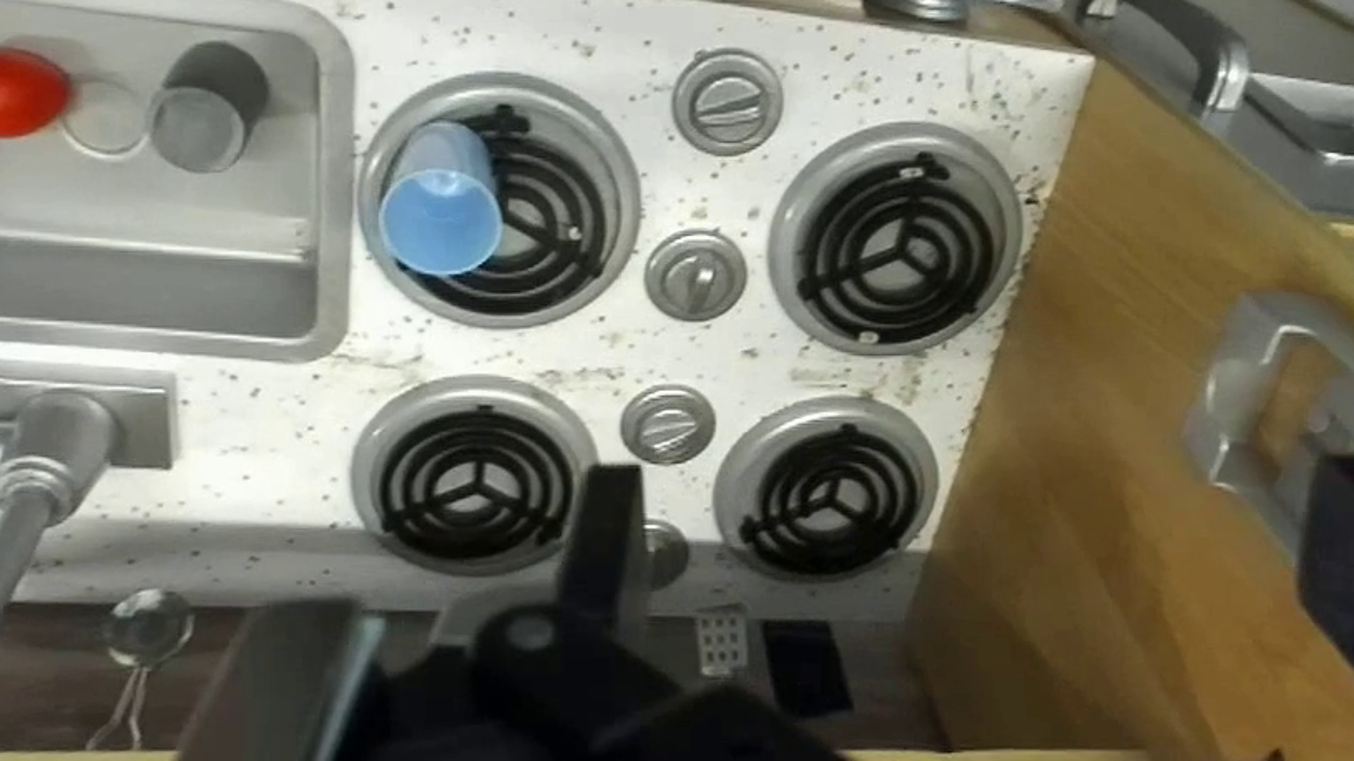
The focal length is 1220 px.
1. The burner near (896, 218): how wide (cm)? Tell me briefly.
Around 12.9 cm, I'd say.
2. 8 cm: is the blue cup near (437, 213) wider than that?
No.
3. Which is further into the scene, the blue cup near (437, 213) or the burner near (896, 218)? Tell me briefly.
It's the burner.
4. Can you measure the blue cup near (437, 213) to the burner near (896, 218) (cm)? Tell me briefly.
Approximately 22.9 cm.
